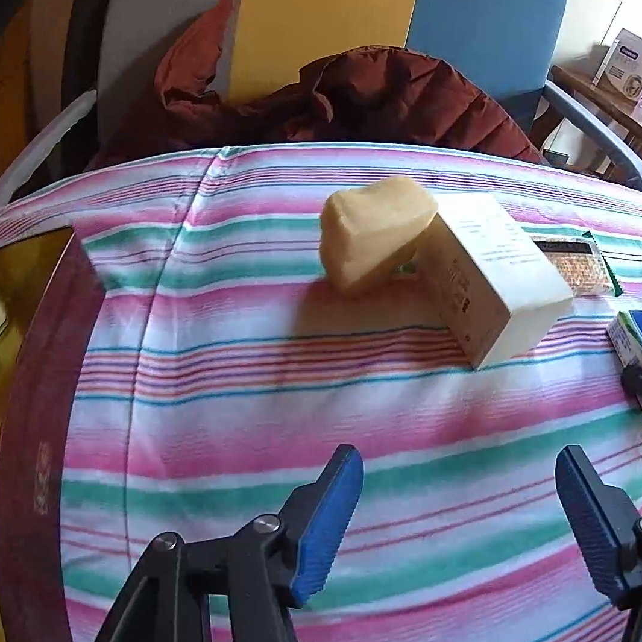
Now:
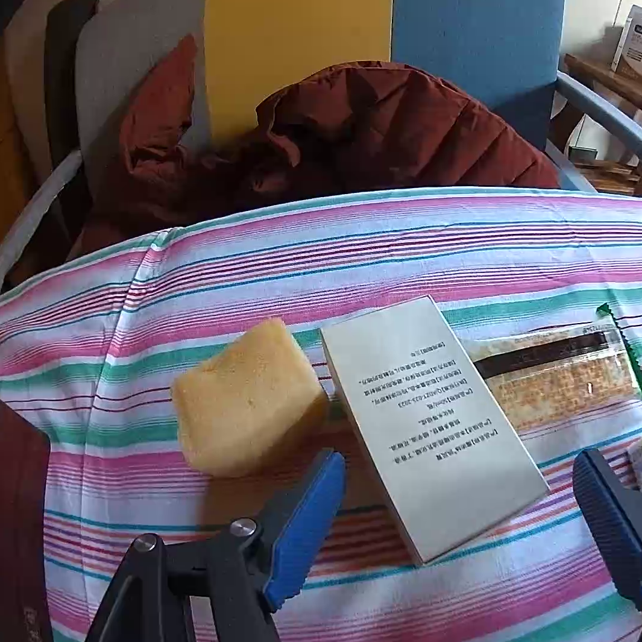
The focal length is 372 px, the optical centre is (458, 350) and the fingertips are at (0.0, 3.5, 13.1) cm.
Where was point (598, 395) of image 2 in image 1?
[585, 284]
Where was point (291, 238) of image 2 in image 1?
[355, 163]
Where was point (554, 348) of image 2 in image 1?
[559, 245]
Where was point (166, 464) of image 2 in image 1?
[256, 293]
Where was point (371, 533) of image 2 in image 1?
[440, 343]
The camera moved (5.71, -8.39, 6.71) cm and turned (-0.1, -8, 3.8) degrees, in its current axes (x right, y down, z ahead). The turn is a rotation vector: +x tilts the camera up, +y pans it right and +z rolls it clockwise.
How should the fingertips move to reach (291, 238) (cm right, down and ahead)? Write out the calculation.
In image 1: (355, 163)
Lens distortion: large, but it has little effect on this depth
With the camera's turn undone = (355, 163) rotated by (0.1, 8, -3.8) degrees = (397, 173)
Disparity in x = 397 − 291 = 106 px
Pixels from centre = 397 − 458 = -61 px
Depth = (focal length × move right − pixels from centre × move ahead) / disparity = (372 × 5.71 − (-61) × 6.71) / 106 = (2124.12 − (-409.31)) / 106 = 2533.43 / 106 = 23.9 cm
Right of the camera ≈ -12.0 cm
Down from the camera ≈ -8.0 cm
Offset = (right, down, depth) − fingertips = (-12.0, -8.0, 23.9) − (0.0, 3.5, 13.1) = (-12.0, -11.5, 10.8) cm
Would closing now pinch that exact spot? no
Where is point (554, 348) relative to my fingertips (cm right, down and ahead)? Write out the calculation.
In image 1: (559, 245)
Lens distortion: too large to triangulate
Depth ≈ 18.2 cm
Right of the camera = (x − centre x) × depth / focal length = (554 − 458) × 18.2 / 372 = 4.7 cm
Down from the camera = (y − centre y) × depth / focal length = (348 − 350) × 18.2 / 372 = -0.1 cm
Offset = (right, down, depth) − fingertips = (4.7, -0.1, 18.2) − (0.0, 3.5, 13.1) = (4.7, -3.6, 5.1) cm
Would closing now pinch that exact spot? no
